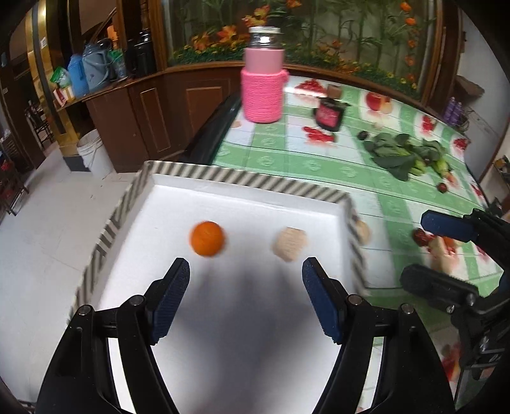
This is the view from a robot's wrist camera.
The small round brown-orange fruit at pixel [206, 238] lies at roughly 6in from the camera.
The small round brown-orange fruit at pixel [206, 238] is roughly 1in across.
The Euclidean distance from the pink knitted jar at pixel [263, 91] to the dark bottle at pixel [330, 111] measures 5in.
